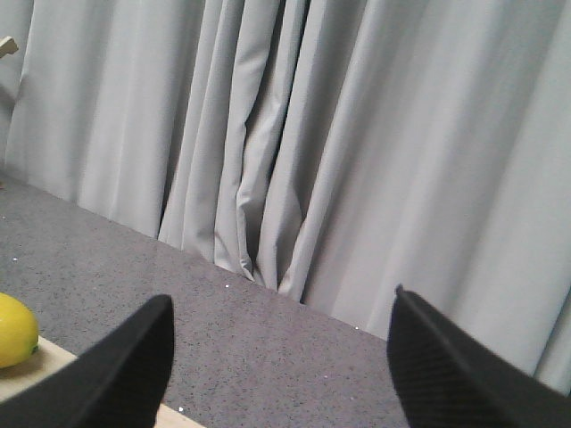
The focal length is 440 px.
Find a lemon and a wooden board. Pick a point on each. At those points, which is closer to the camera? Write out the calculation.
Lemon: pixel (19, 325), depth ≈ 39.1 cm
Wooden board: pixel (52, 357), depth ≈ 43.5 cm
Depths: 39.1 < 43.5
Closer to the camera: lemon
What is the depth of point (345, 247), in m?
0.706
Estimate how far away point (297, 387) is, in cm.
52.0
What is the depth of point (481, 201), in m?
0.615
